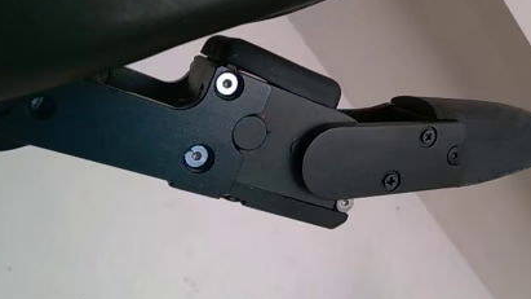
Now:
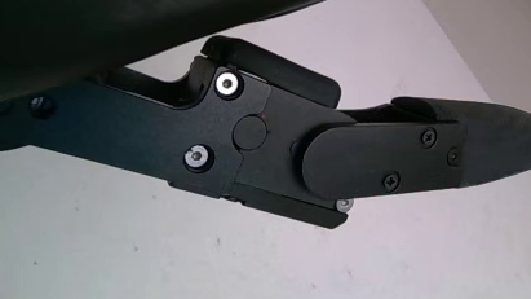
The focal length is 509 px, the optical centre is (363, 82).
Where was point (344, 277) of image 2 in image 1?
out of view
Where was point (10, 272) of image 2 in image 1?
out of view
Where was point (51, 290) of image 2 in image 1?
out of view
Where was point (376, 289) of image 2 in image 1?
out of view
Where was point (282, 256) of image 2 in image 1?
out of view
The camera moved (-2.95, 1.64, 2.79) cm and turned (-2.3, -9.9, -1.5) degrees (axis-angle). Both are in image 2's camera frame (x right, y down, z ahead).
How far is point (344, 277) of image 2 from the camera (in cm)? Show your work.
In image 1: out of view, so can't triangulate
Depth by eye ≈ 28.8 cm
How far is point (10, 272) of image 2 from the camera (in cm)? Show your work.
In image 1: out of view, so can't triangulate
Depth by eye ≈ 17.0 cm
